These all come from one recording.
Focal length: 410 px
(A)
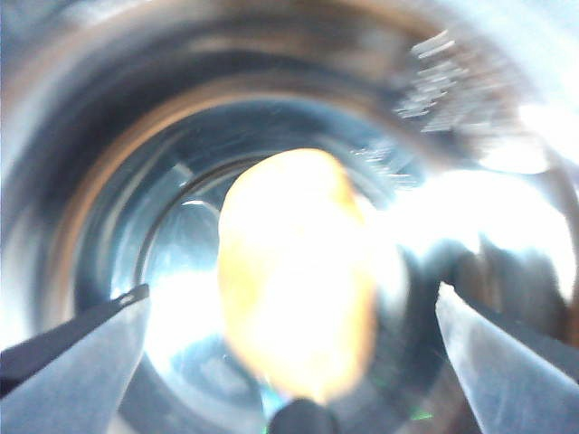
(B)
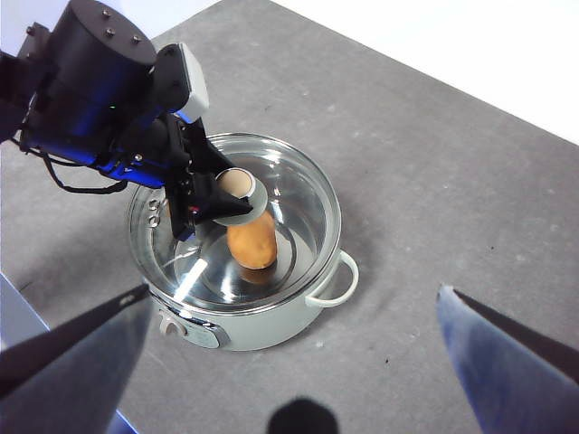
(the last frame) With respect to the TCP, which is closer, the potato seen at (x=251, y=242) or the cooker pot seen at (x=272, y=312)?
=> The cooker pot.
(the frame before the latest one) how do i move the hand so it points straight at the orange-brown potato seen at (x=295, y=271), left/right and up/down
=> Left 0.0 cm / up 0.6 cm.
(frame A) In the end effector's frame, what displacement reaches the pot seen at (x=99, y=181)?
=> Left 8.6 cm / up 2.2 cm / forward 5.7 cm.
